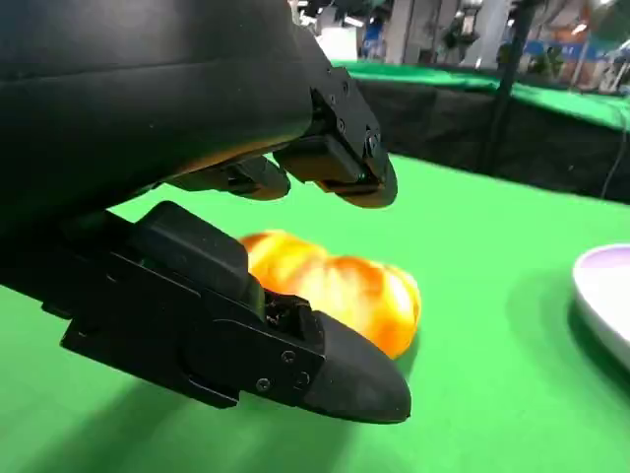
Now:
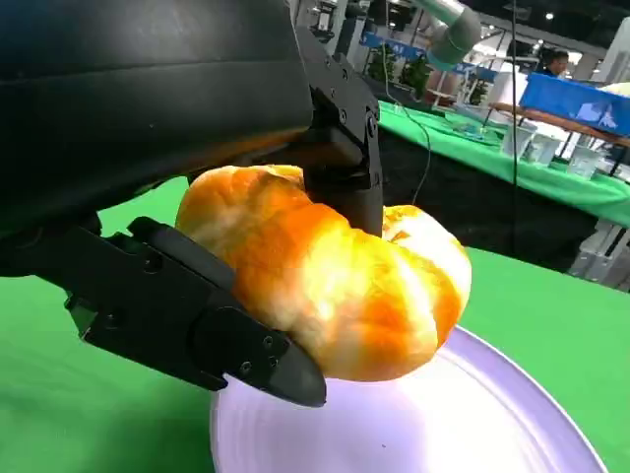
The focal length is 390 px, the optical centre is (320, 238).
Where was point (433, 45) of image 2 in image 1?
[593, 26]
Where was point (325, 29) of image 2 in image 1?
[469, 31]
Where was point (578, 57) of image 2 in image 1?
out of view
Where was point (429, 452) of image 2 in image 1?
out of view
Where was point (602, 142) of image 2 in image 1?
out of view
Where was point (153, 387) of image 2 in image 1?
[504, 313]
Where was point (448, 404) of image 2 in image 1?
out of view
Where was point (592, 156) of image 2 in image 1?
out of view
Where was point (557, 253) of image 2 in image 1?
out of view
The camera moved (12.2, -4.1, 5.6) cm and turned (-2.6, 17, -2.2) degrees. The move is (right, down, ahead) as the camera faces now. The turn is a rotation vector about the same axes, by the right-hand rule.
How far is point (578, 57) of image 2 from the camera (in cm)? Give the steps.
Match in image 1: out of view, so can't triangulate
Estimated depth ≈ 494.9 cm
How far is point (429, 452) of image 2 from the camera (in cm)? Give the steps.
Match in image 1: out of view, so can't triangulate
Estimated depth ≈ 19.8 cm
